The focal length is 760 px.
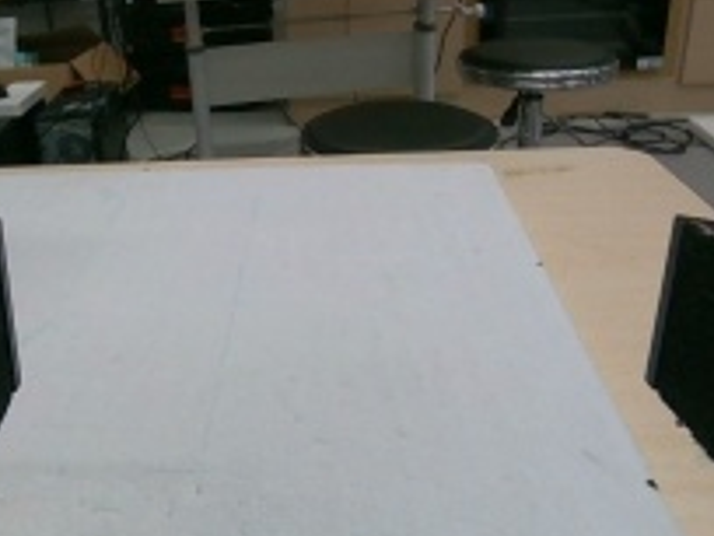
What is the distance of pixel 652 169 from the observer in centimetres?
47.5

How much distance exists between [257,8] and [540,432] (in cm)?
270.9

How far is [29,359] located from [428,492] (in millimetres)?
149

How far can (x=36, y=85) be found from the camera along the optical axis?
1777 mm

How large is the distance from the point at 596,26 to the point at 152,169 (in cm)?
253.9

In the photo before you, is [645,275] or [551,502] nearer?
[551,502]

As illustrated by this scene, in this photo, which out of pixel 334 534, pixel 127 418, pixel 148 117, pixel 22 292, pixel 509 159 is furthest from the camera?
pixel 148 117

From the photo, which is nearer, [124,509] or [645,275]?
[124,509]

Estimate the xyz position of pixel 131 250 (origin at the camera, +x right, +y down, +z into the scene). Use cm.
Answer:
(-10.4, -0.8, 34.0)

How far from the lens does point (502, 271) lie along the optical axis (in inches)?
12.69

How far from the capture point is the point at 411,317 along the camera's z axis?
11.42 inches

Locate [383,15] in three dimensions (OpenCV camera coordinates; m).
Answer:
(0.084, -0.865, 2.600)

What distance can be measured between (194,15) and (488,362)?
170.1cm

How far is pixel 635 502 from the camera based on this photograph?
0.21 m

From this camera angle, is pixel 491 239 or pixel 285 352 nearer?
pixel 285 352

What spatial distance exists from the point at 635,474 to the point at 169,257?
0.20m

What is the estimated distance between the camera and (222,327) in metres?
0.28

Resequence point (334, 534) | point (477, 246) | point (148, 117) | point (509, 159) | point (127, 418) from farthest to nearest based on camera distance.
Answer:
point (148, 117) > point (509, 159) > point (477, 246) > point (127, 418) > point (334, 534)

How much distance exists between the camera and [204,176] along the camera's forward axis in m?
0.42

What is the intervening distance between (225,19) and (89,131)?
117.2cm

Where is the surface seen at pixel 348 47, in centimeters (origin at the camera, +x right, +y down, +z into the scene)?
(-2.7, -57.6, 197.3)

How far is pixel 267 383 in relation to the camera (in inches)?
9.94

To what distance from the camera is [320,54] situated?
1.96 m
